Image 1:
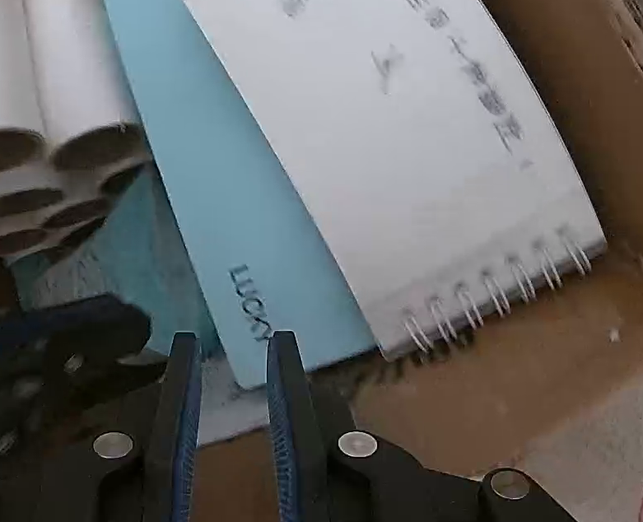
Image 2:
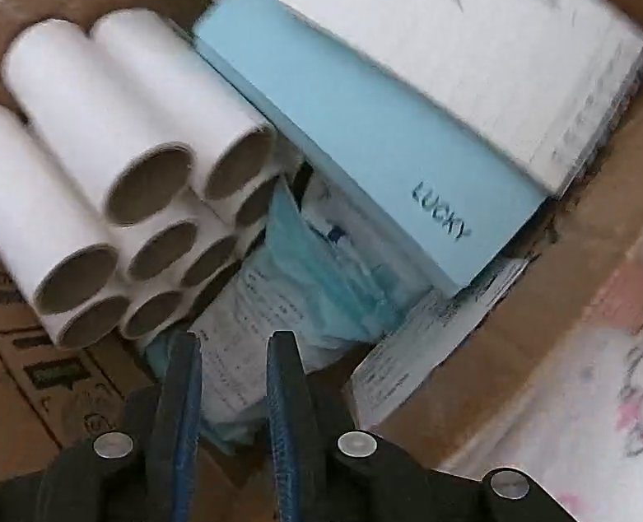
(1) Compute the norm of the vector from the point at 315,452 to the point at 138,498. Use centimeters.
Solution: Roughly 2.9 centimeters
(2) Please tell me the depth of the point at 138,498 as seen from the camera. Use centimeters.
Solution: Roughly 6.5 centimeters
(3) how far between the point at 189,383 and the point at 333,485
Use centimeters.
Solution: Roughly 3.7 centimeters
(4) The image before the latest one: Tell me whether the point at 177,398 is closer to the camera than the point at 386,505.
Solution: No
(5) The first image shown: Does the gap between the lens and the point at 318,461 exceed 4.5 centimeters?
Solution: Yes
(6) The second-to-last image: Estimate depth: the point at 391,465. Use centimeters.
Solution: Roughly 7.6 centimeters
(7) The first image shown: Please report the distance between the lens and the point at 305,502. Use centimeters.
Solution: Roughly 7.3 centimeters
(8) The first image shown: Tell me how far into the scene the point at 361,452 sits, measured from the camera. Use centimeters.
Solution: Roughly 7.9 centimeters
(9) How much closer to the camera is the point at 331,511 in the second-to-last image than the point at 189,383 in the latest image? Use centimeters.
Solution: 2.3 centimeters
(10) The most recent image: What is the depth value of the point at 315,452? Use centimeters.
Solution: Roughly 7.8 centimeters
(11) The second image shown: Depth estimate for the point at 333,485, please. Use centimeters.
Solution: Roughly 7.2 centimeters
